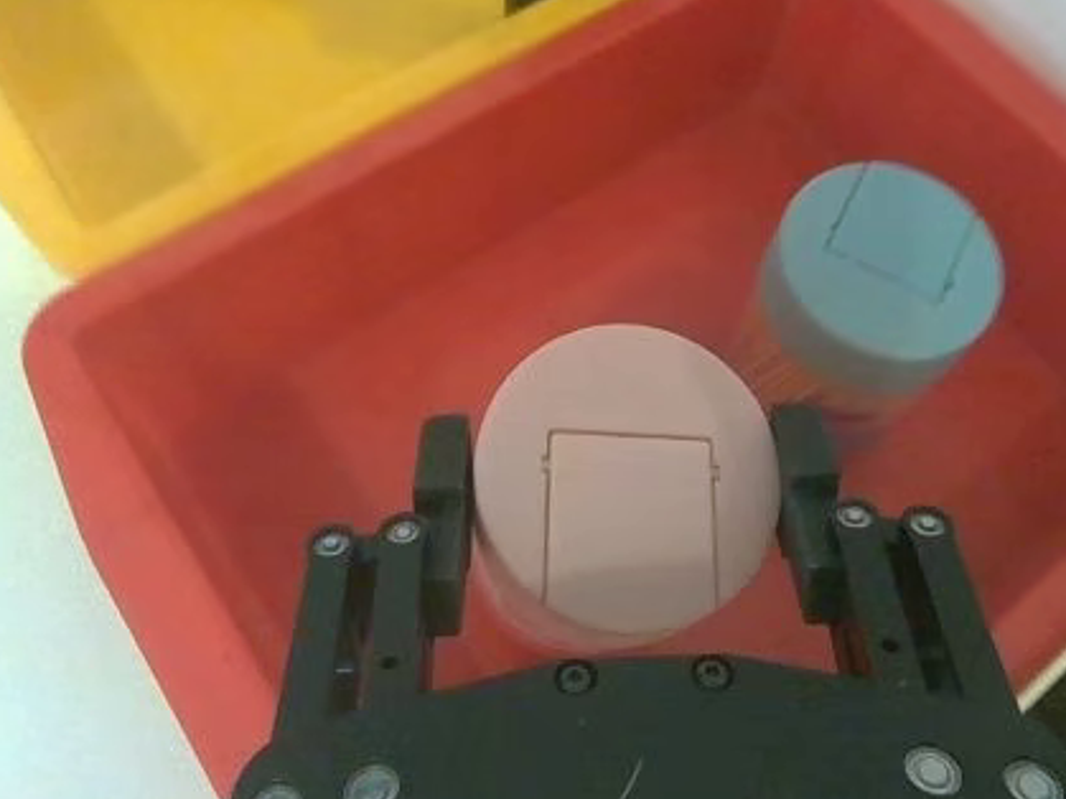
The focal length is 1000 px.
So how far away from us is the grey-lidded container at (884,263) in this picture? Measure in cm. 21.3 cm
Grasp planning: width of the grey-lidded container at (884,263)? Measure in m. 0.048 m
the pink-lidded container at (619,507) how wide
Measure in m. 0.049 m
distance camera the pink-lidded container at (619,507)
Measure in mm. 158 mm
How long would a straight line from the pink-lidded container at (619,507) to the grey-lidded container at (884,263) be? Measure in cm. 8.9 cm
